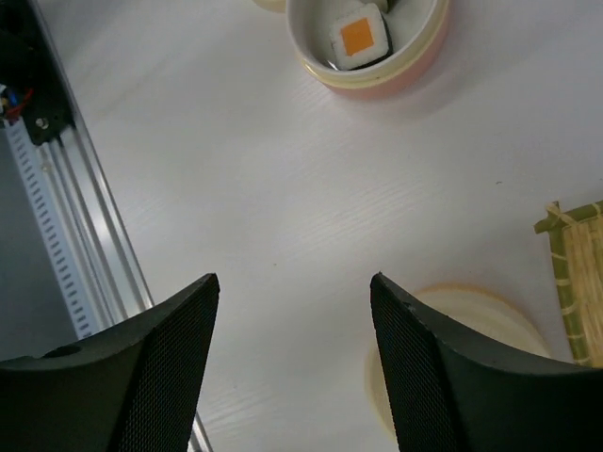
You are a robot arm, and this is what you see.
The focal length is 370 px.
camera to pixel (166,146) longer than camera to pixel (506,273)? Return a boolean. true
depth of the sushi roll at (359,36)
Give it in cm. It's 26.8 cm away.
Calculate the distance from the metal rail at (75,235) to the sushi roll at (359,36). Give it in cm. I'd say 39.1 cm.
What's the camera's distance to the metal rail at (75,235) in cm? That's 44.3 cm.
Taking depth into account, what's the distance between pixel (168,153) and pixel (301,233) in cm? My estimate is 17.2 cm.
Of pixel (301,233) and pixel (168,153), which lies nearer to the camera? It's pixel (301,233).
Hey, which is nearer the camera, pixel (414,152) or pixel (1,124)? Pixel (414,152) is closer to the camera.
In the actual world, pixel (1,124) is how far from pixel (166,146) in cm? approx 28.4 cm
